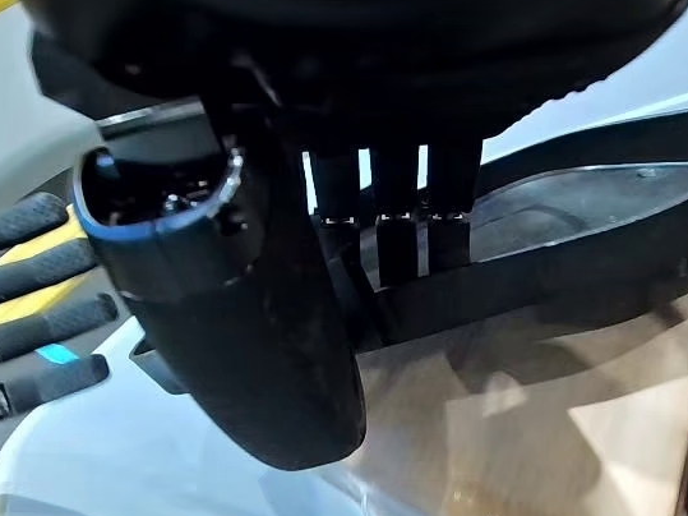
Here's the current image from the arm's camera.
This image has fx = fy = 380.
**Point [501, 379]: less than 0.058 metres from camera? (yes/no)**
No

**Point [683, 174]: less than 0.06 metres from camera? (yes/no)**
No

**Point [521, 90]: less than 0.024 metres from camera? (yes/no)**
No

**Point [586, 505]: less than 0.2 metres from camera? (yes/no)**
Yes

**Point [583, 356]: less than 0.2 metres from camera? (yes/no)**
Yes

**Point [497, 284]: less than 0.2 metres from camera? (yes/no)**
Yes

